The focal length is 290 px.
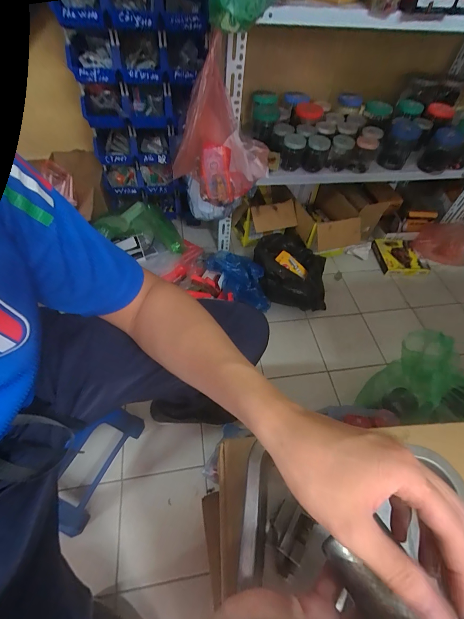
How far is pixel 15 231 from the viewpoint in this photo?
0.22 meters

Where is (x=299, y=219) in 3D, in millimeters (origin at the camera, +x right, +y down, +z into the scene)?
(241, -322, 1050)

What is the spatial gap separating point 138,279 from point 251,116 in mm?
896

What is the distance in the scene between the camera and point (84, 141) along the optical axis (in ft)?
3.42

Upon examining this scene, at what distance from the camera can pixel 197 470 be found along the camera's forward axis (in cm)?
71.2

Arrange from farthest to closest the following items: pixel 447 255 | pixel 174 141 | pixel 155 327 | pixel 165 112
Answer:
1. pixel 447 255
2. pixel 174 141
3. pixel 165 112
4. pixel 155 327

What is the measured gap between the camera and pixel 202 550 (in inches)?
24.56

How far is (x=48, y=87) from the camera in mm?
935

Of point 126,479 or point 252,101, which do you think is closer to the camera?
point 126,479

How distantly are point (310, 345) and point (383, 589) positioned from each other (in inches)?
30.49

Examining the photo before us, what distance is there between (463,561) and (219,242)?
103.7cm

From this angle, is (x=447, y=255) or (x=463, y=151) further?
(x=447, y=255)

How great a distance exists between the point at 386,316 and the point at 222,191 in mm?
687

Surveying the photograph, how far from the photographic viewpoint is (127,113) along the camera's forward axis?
87.0cm

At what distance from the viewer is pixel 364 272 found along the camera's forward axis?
3.717 ft

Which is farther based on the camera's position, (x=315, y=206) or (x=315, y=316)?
(x=315, y=206)

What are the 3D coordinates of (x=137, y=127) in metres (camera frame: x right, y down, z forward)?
(-0.304, -0.587, 0.946)

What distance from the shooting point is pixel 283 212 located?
3.443 ft

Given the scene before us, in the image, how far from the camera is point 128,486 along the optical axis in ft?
2.26

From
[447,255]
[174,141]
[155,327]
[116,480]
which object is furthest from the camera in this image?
[447,255]

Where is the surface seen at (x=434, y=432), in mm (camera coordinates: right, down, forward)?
(241, 146, 348)

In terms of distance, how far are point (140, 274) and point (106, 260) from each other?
4.0 centimetres

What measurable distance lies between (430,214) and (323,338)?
0.67 meters
